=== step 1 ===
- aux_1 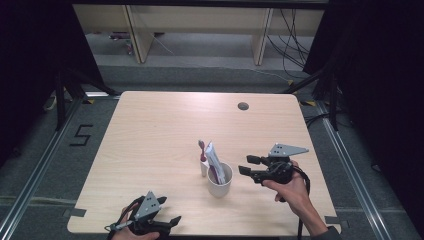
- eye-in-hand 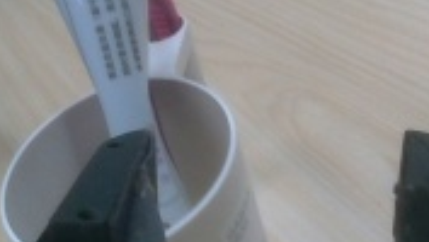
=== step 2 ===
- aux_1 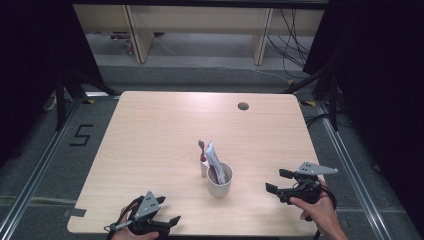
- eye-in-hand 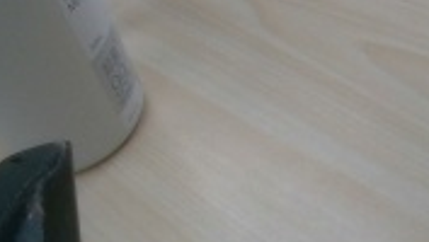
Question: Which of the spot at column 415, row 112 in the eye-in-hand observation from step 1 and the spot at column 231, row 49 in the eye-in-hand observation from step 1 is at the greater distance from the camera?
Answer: The spot at column 231, row 49 in the eye-in-hand observation from step 1 is more distant.

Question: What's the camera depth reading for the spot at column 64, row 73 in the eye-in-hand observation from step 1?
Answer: 39.1 cm from the camera.

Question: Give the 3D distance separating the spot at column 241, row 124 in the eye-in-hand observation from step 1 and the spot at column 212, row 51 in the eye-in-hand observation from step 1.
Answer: Around 7.8 cm.

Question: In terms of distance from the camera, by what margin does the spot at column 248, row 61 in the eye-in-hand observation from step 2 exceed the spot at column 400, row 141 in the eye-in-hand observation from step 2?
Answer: I'd say 5.3 cm.

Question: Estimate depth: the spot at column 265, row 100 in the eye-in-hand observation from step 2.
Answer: I'd estimate 23.8 cm.

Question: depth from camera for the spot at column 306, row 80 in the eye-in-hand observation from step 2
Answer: 23.9 cm, roughly.

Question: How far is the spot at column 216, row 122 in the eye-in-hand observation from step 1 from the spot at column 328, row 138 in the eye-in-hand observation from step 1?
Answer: Roughly 12.1 cm.

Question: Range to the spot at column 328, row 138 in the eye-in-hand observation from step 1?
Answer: Maybe 28.1 cm.

